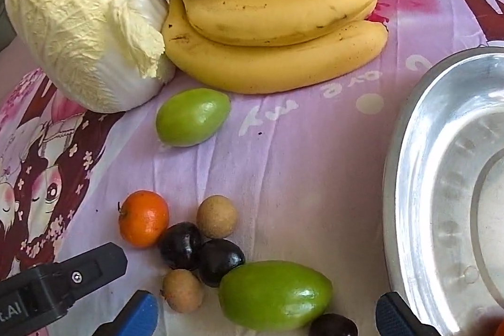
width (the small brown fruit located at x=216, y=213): 2.4 cm
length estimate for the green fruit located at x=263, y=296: 5.6 cm
